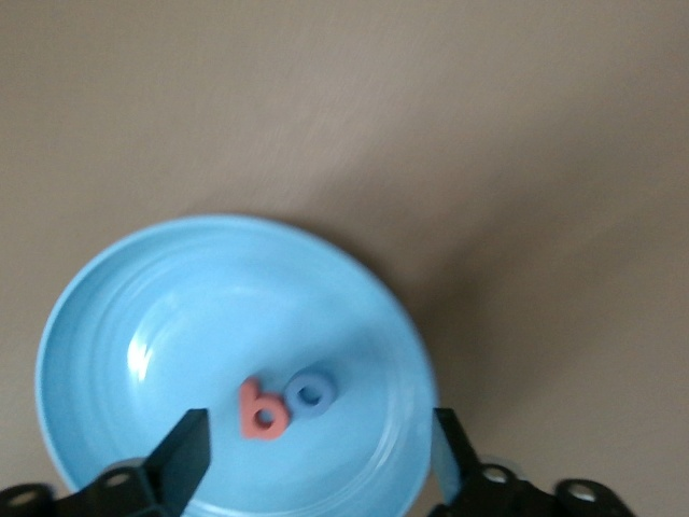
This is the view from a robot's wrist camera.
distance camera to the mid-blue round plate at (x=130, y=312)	211mm
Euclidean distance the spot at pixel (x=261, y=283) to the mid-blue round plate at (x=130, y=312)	70mm
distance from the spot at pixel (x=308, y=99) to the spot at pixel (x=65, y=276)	158mm
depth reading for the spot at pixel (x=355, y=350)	208mm
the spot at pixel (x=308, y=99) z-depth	196mm
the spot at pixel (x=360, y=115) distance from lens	196mm
